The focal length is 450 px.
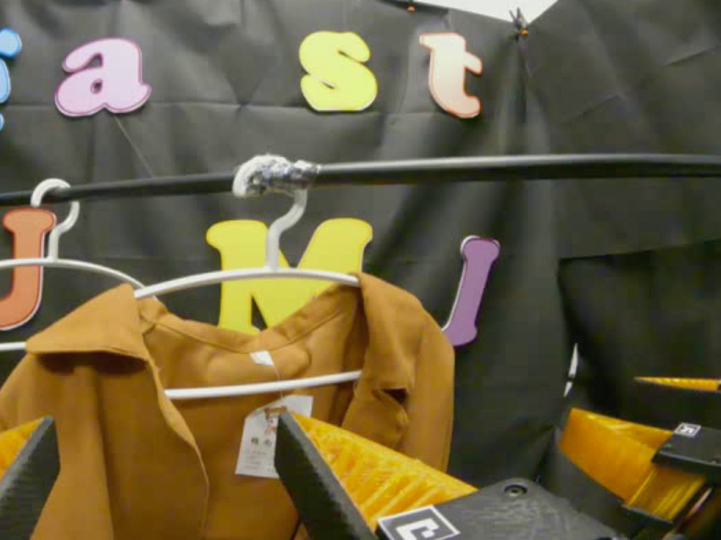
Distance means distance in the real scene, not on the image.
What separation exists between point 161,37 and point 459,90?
62.8cm

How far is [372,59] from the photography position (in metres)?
0.788

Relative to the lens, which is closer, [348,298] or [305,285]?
[348,298]

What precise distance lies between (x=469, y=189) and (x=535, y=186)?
16.9 cm

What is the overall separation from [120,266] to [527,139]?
83.6 centimetres

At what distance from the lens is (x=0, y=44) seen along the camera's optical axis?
0.577 meters

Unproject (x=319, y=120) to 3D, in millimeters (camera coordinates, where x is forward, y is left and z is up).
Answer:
(767, 62, 310)

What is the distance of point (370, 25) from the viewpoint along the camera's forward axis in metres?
0.791

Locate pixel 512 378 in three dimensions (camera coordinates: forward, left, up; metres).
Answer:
(0.821, -0.323, -0.240)

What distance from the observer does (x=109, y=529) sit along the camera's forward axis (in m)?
0.171

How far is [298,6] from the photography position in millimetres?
769

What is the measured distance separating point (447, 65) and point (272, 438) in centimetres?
82.7

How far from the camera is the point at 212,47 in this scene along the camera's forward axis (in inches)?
29.06

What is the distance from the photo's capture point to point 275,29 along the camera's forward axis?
75.8 cm

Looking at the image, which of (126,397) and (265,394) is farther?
(265,394)

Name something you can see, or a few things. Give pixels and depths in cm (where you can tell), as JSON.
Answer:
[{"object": "black rail", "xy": [506, 168], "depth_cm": 23.1}, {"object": "white hanger", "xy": [269, 272]}, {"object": "brown collared shirt", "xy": [175, 456], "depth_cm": 19.8}]

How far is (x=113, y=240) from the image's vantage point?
66.2 centimetres

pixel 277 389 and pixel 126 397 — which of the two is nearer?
pixel 126 397
